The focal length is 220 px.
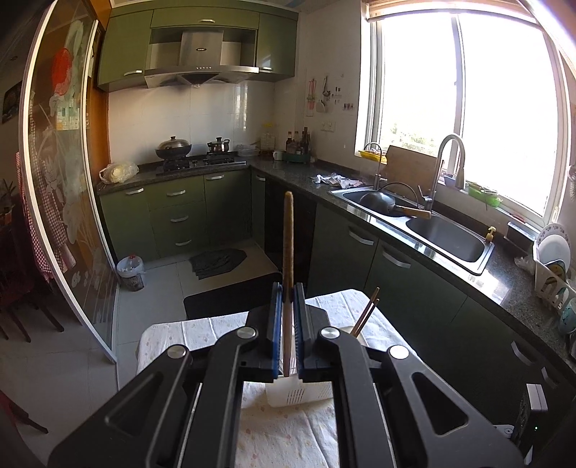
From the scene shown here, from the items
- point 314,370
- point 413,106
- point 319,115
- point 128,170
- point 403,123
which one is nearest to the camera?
point 314,370

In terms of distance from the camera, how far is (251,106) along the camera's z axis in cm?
201.2

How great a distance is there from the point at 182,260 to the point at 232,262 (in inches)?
18.59

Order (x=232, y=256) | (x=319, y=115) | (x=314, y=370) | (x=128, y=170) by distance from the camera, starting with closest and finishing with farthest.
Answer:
1. (x=314, y=370)
2. (x=128, y=170)
3. (x=319, y=115)
4. (x=232, y=256)

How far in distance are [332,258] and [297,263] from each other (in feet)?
1.224

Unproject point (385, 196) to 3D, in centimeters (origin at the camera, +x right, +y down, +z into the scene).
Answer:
(49.5, -19.7, 101.5)

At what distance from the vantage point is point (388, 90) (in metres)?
1.177

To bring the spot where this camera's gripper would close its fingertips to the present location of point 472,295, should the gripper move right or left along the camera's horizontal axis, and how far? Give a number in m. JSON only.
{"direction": "right", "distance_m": 0.552}

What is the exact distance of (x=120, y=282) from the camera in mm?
1425

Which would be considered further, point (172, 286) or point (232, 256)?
point (232, 256)

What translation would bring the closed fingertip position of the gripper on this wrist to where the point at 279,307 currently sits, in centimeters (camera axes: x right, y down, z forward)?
(-0.3, -0.1, -3.0)

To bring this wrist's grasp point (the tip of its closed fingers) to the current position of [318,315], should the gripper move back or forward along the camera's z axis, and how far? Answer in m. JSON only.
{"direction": "back", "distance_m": 0.036}

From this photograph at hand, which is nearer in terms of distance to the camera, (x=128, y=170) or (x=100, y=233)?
(x=100, y=233)

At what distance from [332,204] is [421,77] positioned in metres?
1.064

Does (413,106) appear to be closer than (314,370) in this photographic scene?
No

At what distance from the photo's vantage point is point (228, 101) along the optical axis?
1873 mm

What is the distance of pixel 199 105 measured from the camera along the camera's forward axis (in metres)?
1.745

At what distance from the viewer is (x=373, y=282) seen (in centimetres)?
85.0

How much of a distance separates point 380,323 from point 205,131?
2.135m

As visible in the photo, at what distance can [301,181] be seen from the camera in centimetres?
129.9

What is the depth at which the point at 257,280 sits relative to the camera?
1670 mm

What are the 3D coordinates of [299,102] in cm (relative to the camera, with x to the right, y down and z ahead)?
(12.3, -123.9, 179.7)

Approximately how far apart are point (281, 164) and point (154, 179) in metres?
1.011

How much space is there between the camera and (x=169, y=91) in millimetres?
1522

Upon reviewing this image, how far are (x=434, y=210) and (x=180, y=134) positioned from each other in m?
2.127

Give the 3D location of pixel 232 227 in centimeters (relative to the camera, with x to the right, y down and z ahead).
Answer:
(-47.3, -7.4, 193.1)

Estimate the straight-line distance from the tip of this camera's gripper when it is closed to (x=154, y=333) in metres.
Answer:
0.459
